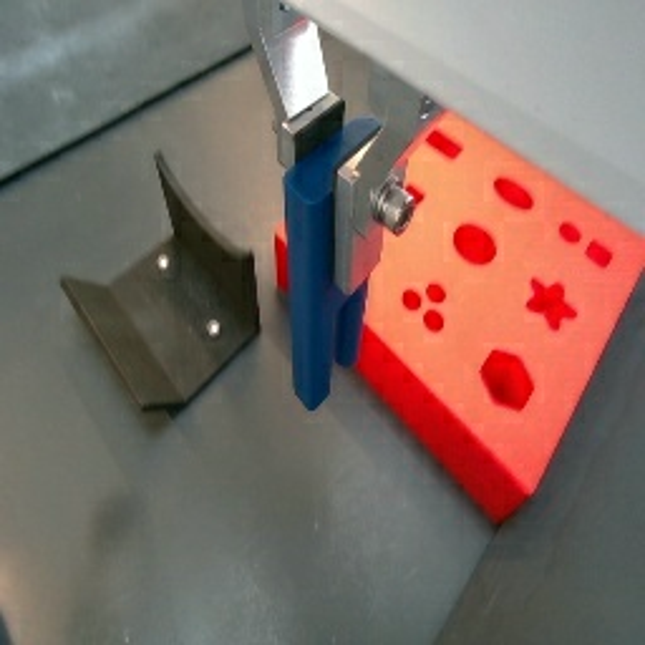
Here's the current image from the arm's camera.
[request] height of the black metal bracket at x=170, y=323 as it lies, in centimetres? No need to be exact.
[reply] 6
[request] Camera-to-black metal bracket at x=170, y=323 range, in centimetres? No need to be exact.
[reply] 33
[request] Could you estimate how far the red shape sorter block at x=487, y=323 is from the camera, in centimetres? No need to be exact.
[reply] 29
